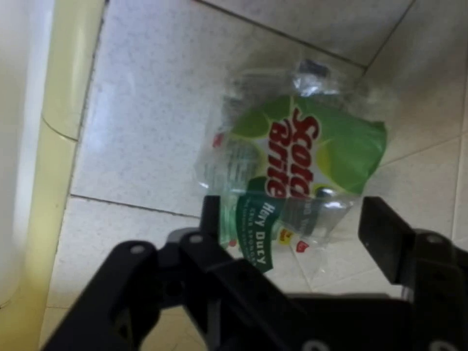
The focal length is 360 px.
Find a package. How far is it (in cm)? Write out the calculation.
Position in the image: (291, 152)
Opposite edges: (240, 251), (331, 67)
Size in pixels = √((331 − 240)² + (251 − 67)²) = 205 px
Physical size ≈ 9.0 cm
Distance from the camera = focal length × physical size / size in pixels = 360 × 9.0 / 205 = 15.8 cm
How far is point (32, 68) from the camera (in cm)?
14.5
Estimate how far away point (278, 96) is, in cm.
14.7
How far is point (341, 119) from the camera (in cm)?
14.2
